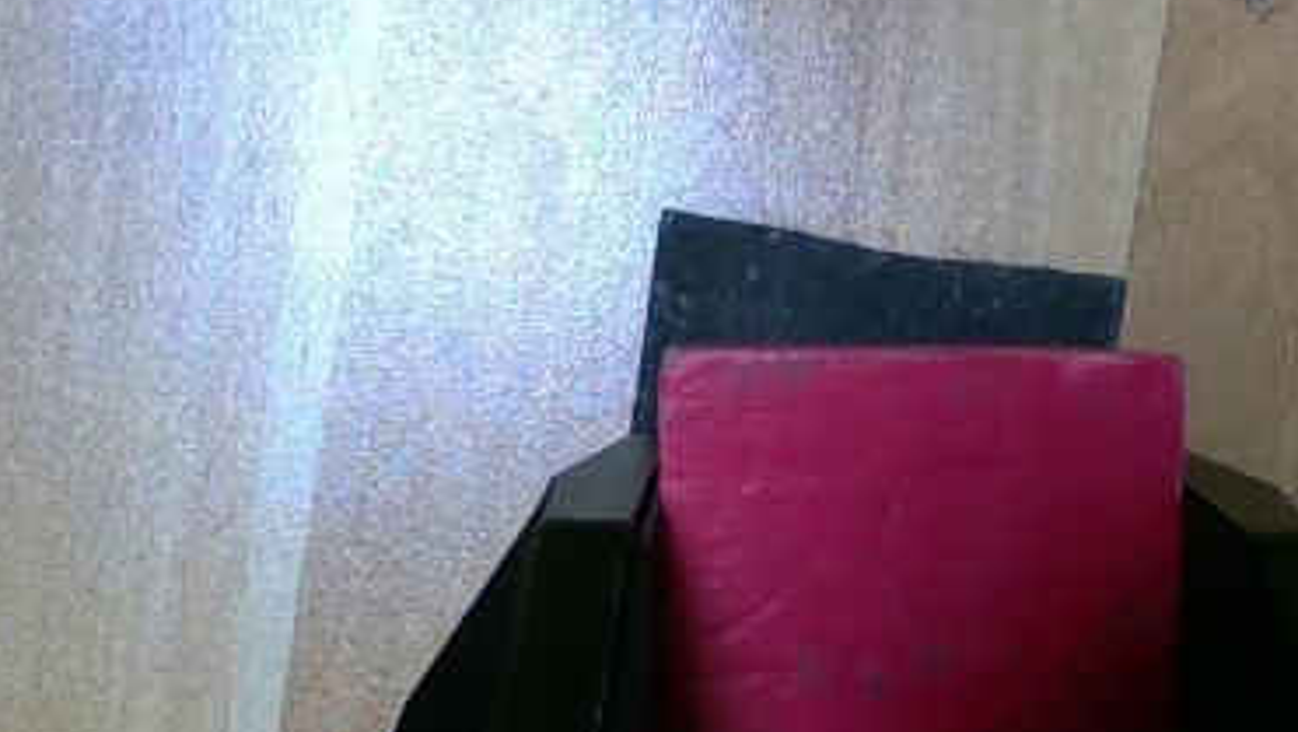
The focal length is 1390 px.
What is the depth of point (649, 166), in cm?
14.1
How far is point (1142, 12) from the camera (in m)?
0.14
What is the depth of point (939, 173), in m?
0.14
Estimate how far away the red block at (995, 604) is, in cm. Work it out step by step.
Physical size ≈ 4.0 cm
Opposite edges: (666, 604), (1177, 604)
Size in pixels = 1177 − 666 = 511 px
Distance = focal length × physical size ÷ size in pixels = 1390 × 4.0 ÷ 511 = 10.9 cm
